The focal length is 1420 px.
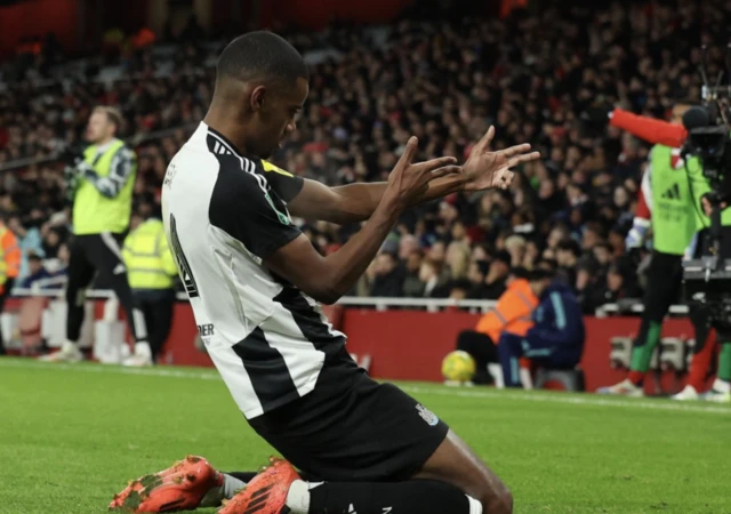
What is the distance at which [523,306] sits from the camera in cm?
1498

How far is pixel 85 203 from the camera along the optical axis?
15047 mm

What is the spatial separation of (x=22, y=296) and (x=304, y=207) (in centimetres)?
1672

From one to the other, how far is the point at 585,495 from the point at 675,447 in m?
2.27

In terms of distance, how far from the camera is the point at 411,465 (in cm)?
465

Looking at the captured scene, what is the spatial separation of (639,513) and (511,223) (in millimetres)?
12618

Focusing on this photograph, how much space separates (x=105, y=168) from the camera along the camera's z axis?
14930 mm

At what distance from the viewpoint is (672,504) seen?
5.90m

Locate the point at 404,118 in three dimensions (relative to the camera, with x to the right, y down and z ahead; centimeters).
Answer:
(67, -235, 2406)

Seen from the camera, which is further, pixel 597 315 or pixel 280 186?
pixel 597 315

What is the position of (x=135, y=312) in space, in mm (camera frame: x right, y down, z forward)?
(-2391, 576, 14781)

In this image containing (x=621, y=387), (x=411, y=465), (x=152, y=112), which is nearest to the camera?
(x=411, y=465)

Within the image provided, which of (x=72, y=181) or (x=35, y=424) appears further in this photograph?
(x=72, y=181)

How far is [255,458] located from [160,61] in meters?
29.7

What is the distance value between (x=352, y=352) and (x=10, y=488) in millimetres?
11481

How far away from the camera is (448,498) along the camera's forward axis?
460 cm

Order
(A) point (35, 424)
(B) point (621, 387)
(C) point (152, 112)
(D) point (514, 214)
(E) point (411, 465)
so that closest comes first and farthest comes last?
(E) point (411, 465), (A) point (35, 424), (B) point (621, 387), (D) point (514, 214), (C) point (152, 112)

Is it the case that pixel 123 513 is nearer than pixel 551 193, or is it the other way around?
pixel 123 513

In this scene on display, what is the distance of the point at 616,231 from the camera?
16312mm

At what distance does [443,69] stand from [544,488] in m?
19.3

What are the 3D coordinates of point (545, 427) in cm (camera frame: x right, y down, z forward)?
(119, 113, 941)

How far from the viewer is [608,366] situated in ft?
47.8

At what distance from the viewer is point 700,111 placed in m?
9.48
